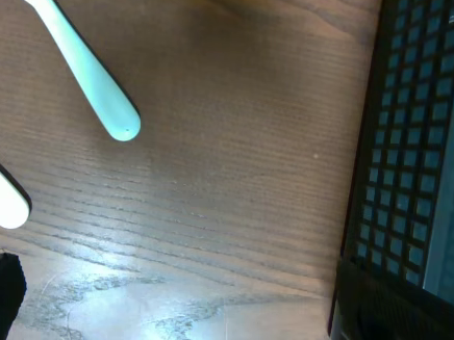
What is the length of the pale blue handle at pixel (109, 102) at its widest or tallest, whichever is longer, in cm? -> 10.2
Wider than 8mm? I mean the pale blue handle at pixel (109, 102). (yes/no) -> Yes.
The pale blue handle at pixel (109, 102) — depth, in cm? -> 21.7
